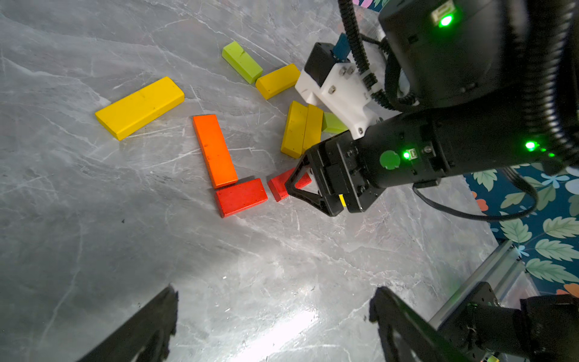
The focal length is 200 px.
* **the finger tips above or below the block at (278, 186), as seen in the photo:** below
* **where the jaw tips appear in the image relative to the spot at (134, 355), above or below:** above
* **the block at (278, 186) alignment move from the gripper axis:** 2 millimetres left, 40 millimetres down
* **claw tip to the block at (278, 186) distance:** 183 millimetres
